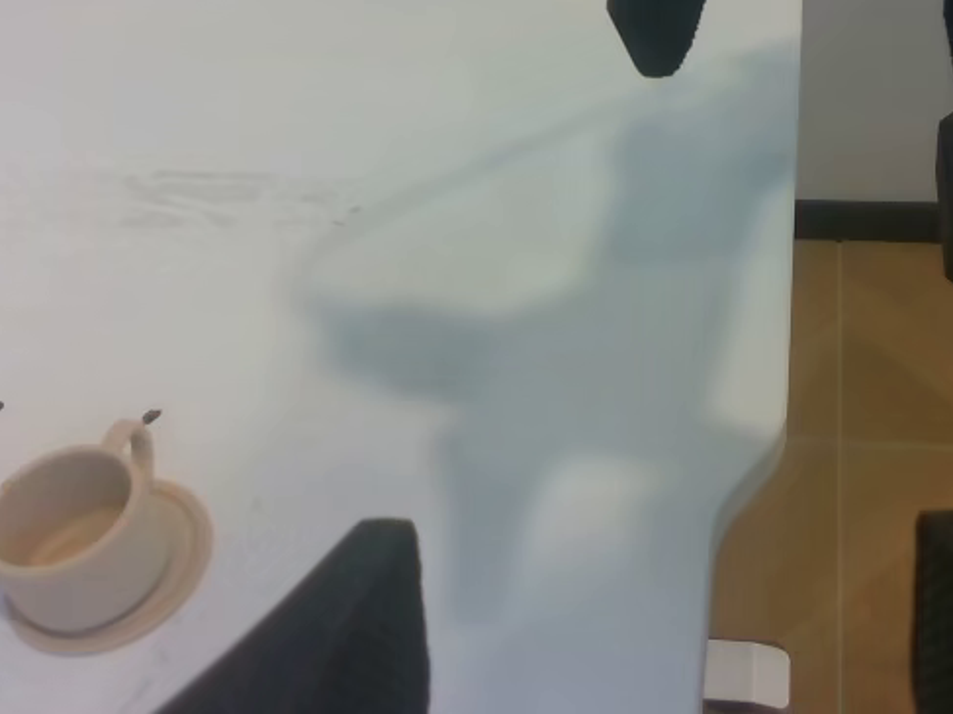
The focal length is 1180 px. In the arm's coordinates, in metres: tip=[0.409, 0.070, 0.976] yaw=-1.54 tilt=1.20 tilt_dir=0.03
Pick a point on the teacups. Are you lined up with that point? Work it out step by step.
Teacups: pixel (67, 519)
Where the gripper would land if lowered vertically: below the image
Offset right in the image ≈ -0.186 m
Offset up in the image ≈ 0.155 m
Image right, in the arm's axes = (cos(yaw), sin(yaw)) = (cos(-1.54), sin(-1.54)) = (0.031, -1.000)
Image up, in the arm's axes = (-sin(yaw), cos(yaw)) = (1.000, 0.031)
Move = offset right * image right + offset up * image up = -0.186 * (0.031, -1.000) + 0.155 * (1.000, 0.031) = (0.149, 0.191) m
New position = tip + move = (0.409, 0.070) + (0.149, 0.191) = (0.558, 0.261) m
Distance to move = sqrt(0.149^2 + 0.191^2) = 0.242 m
Lined up (within 0.02 m)? 0.242 >= 0.02, so no
